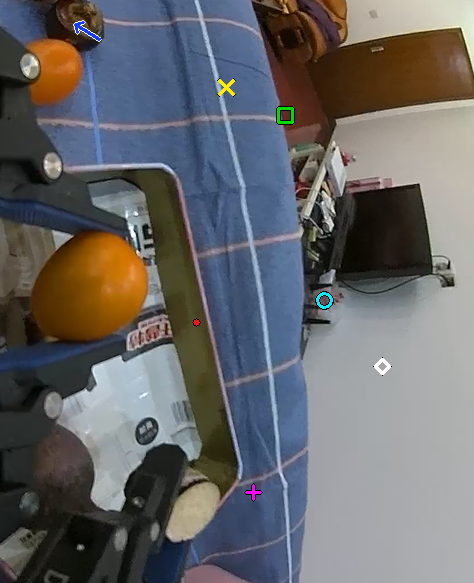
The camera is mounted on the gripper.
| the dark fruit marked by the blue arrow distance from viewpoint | 13.1 cm |
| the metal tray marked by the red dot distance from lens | 18.5 cm |
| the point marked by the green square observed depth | 266.1 cm |
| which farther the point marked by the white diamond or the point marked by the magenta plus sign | The point marked by the white diamond |
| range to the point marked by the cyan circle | 138.2 cm |
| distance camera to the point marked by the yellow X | 20.9 cm |
